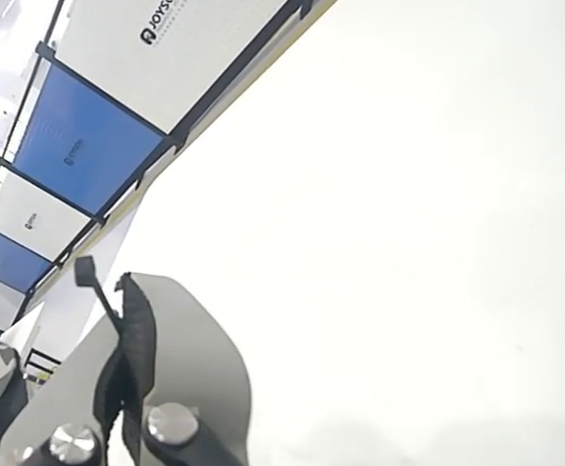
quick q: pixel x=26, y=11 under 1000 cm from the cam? Yes.
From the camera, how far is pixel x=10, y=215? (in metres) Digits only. 3.957
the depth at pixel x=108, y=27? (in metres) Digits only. 2.639
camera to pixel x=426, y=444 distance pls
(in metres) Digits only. 0.180
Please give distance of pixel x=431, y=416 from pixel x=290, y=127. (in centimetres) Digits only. 27.7
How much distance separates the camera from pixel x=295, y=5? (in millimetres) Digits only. 2576
